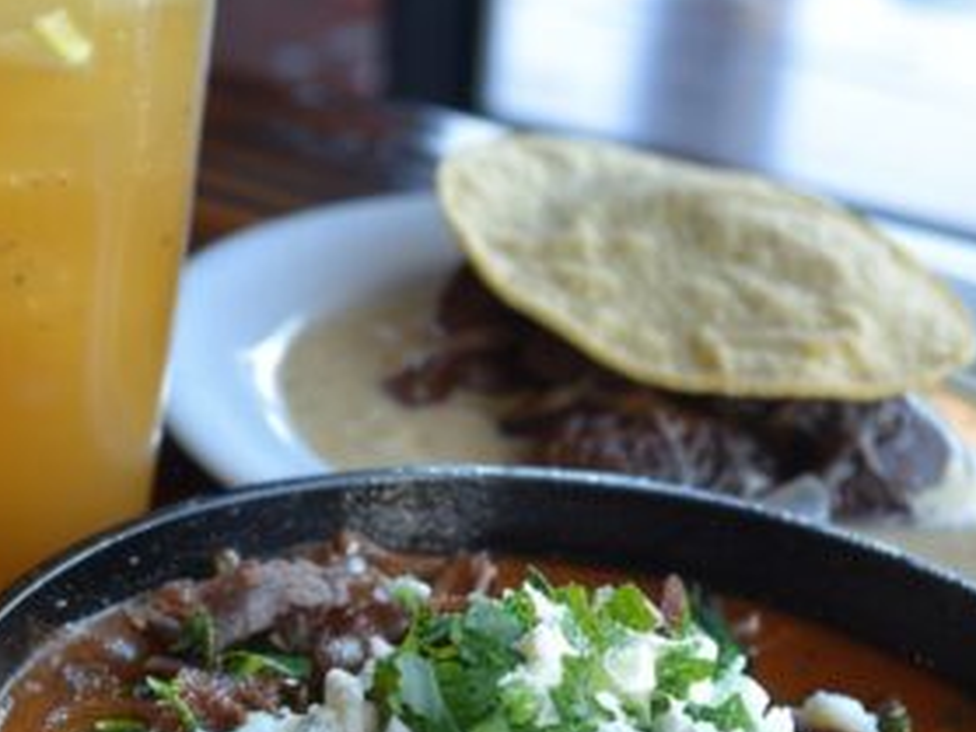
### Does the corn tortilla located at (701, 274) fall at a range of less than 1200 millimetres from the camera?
Yes

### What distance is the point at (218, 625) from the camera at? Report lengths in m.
0.586 metres

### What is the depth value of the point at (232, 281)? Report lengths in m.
0.767 metres

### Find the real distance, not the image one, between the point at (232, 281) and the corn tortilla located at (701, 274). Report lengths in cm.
9.3 centimetres

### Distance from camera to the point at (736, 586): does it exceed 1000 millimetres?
No

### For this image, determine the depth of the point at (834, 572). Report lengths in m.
0.602 metres

